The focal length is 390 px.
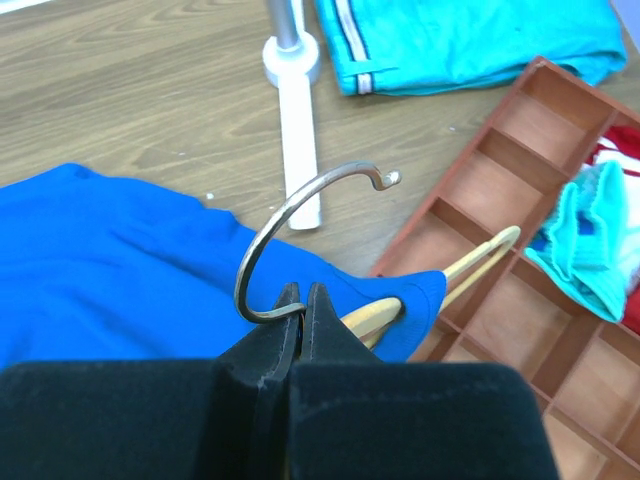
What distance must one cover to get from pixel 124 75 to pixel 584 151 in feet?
1.560

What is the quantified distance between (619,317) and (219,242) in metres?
0.337

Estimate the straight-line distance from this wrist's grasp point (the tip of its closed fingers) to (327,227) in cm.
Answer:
24.1

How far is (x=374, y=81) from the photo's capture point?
0.379 metres

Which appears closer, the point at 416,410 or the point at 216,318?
the point at 416,410

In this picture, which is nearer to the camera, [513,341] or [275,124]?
[513,341]

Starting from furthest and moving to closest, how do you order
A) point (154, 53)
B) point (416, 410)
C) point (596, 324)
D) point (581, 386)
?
point (154, 53) > point (581, 386) > point (596, 324) > point (416, 410)

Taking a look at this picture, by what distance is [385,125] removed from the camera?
408mm

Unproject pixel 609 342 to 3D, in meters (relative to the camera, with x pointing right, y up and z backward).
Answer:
(0.256, -0.089, -0.346)

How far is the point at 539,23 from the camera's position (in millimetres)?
396

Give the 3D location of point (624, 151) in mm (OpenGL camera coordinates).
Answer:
(278, 83, -357)

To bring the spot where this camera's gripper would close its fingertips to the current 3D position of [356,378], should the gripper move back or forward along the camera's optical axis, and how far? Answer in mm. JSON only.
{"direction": "back", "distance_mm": 116}

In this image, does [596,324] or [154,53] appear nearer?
[596,324]

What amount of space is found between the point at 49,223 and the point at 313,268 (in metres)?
0.269

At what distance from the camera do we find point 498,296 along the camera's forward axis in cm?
36.3

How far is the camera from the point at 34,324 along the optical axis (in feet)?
1.167

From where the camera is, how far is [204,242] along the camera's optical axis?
0.366 m

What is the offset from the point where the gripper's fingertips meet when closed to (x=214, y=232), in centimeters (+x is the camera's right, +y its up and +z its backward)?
(-9.6, 2.9, -22.0)

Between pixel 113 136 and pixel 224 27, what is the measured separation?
174mm

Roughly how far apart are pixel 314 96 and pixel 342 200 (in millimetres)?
120

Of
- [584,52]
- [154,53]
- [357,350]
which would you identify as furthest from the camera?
[154,53]

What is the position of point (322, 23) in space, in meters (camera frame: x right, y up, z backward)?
(0.000, 0.232, -0.414)

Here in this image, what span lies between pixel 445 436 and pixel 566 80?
43.0cm

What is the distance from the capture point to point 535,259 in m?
0.321

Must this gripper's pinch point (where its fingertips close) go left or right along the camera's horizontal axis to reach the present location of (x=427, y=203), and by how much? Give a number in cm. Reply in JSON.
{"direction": "right", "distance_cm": 9.7}

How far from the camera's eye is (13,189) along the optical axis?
39.5 centimetres

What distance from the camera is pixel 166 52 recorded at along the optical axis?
438 mm
